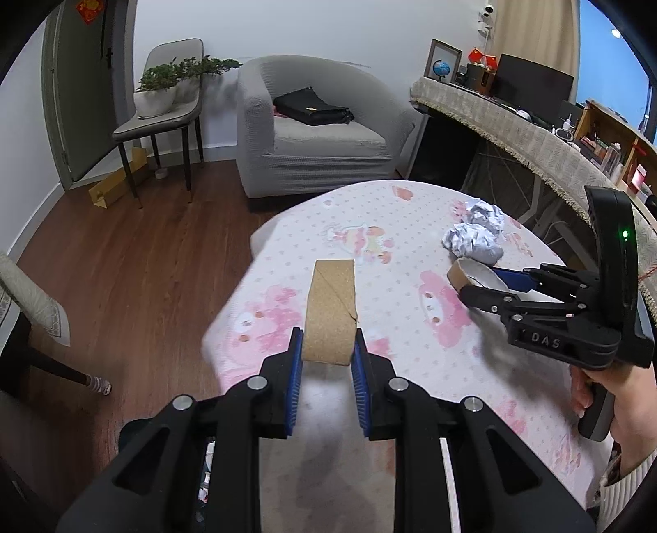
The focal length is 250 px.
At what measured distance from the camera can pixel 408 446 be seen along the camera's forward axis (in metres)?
0.05

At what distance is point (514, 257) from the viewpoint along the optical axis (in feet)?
0.85

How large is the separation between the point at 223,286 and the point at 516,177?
1.59m

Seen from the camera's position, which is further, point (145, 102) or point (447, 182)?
point (447, 182)

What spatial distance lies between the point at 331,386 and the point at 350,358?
43 millimetres

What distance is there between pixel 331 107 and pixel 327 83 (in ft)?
0.71

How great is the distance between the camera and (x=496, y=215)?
0.811 feet

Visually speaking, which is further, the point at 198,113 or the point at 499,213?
the point at 198,113

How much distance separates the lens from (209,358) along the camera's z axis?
0.500 feet

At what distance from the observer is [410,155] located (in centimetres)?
138.6

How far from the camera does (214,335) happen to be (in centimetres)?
15.6

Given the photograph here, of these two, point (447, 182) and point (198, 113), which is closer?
point (198, 113)

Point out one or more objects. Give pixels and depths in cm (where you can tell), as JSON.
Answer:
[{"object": "brown cardboard tape ring", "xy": [331, 312]}, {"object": "long covered counter", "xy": [513, 123], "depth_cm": 67.9}]

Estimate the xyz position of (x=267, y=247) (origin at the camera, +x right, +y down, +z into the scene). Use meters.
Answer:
(-0.048, -0.020, 0.203)

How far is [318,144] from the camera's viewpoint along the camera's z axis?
0.86m

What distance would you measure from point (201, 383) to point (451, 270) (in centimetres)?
65.0

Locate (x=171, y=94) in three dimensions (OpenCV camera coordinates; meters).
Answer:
(-0.717, -0.819, 0.783)

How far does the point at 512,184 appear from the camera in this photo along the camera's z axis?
1123 millimetres
